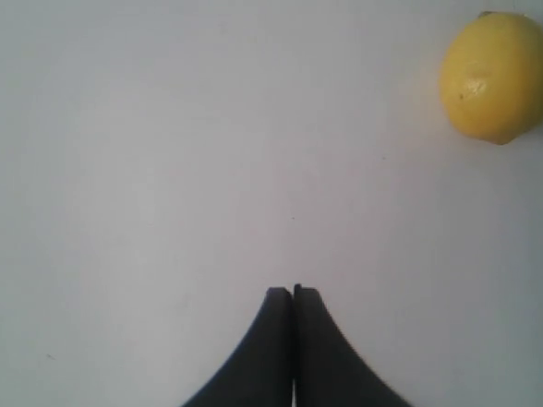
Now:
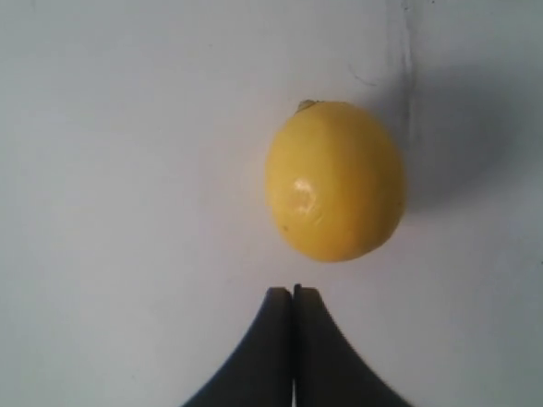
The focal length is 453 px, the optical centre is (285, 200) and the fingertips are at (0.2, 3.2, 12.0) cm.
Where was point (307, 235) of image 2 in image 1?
[480, 104]
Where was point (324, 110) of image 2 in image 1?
[506, 15]
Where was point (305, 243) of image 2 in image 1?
[475, 113]
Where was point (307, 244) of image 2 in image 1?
[478, 113]
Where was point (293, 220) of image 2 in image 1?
[469, 91]
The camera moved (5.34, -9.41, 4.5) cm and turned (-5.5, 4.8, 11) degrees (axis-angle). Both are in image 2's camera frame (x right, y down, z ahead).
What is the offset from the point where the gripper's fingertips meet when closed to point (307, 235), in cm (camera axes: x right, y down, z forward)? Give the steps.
In image 1: (480, 104)
Lens distortion: small
With the camera's turn undone = (480, 104) rotated by (5.5, -4.8, -11) degrees = (416, 29)
Disparity in y = 29 - 235 = -206 px
Pixels from centre = 29 - 200 = -171 px
Depth = (focal length · move down - pixels from centre · move ahead) / disparity = (453 · (-9.41) - (-171) · 4.5) / (-206) = (-4262.73 - (-769.5)) / (-206) = -3493.23 / (-206) = 17.0 cm
Right of the camera = (x - centre x) · depth / focal length = (307 - 285) · 17.0 / 453 = 0.8 cm
Down from the camera = (y - centre y) · depth / focal length = (235 - 200) · 17.0 / 453 = 1.3 cm
Offset = (right, down, depth) - fingertips = (0.8, 1.3, 17.0) - (0.2, 3.2, 12.0) = (0.6, -1.9, 5.0) cm
If I closed now, would that point be between the fingertips? no
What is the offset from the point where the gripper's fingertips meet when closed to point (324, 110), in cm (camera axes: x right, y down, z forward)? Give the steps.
In image 1: (506, 15)
Lens distortion: small
With the camera's turn undone = (506, 15) rotated by (5.5, -4.8, -11) degrees = (427, -67)
Disparity in y = -67 - 110 = -177 px
Pixels from centre = -67 - 200 = -267 px
Depth = (focal length · move down - pixels from centre · move ahead) / disparity = (453 · (-9.41) - (-267) · 4.5) / (-177) = (-4262.73 - (-1201.5)) / (-177) = -3061.23 / (-177) = 17.3 cm
Right of the camera = (x - centre x) · depth / focal length = (324 - 285) · 17.3 / 453 = 1.5 cm
Down from the camera = (y - centre y) · depth / focal length = (110 - 200) · 17.3 / 453 = -3.4 cm
Offset = (right, down, depth) - fingertips = (1.5, -3.4, 17.3) - (0.2, 3.2, 12.0) = (1.3, -6.6, 5.3) cm
If I closed now, would that point be between the fingertips? no
